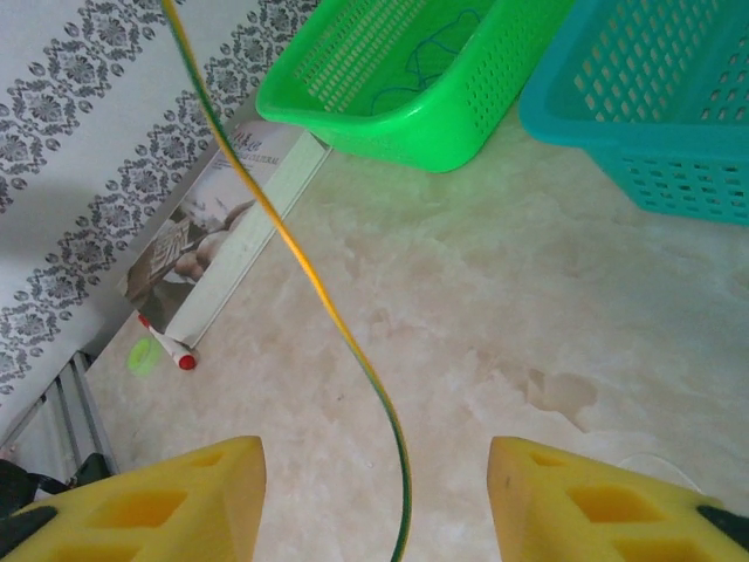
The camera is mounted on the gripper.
The straight-line distance between the gripper tips and the teal basket at (638, 82) is twenty-nine centimetres.
The straight-line distance between the gripper tips and the marker at (178, 351) is forty-two centimetres.
